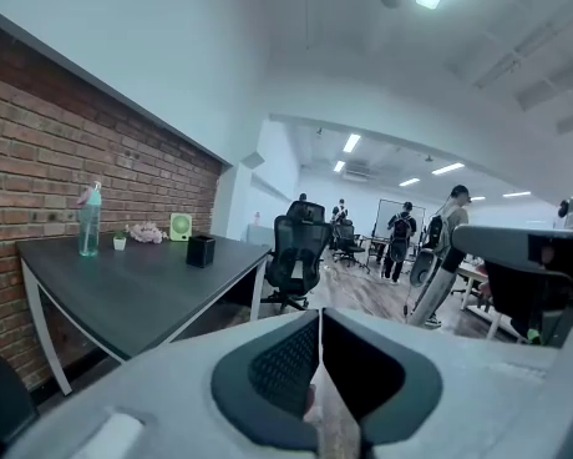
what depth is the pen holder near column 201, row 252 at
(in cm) 79.2
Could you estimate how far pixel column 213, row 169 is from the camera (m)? 1.872
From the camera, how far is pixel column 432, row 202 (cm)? 430.4
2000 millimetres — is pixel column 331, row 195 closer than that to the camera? No.
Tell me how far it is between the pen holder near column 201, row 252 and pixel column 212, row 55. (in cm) 139.9
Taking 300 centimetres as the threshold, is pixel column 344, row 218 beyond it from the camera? Yes.
